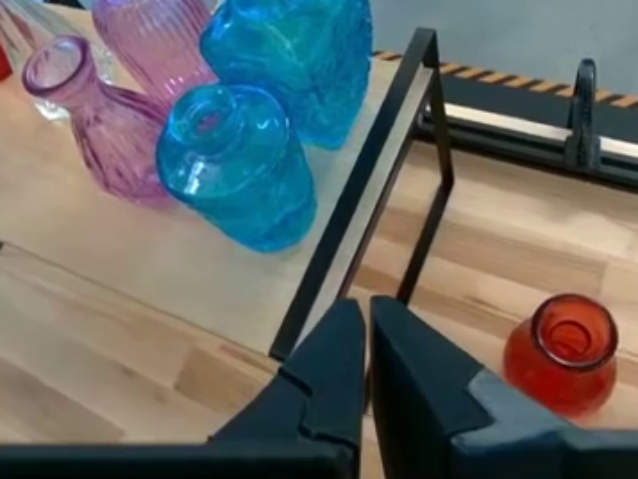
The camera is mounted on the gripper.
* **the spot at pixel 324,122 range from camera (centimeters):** 30.6
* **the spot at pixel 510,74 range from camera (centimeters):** 151.3
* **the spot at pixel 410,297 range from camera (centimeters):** 45.1
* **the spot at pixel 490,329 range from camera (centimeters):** 42.6
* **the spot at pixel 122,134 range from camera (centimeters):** 31.0
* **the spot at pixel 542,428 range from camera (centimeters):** 6.1
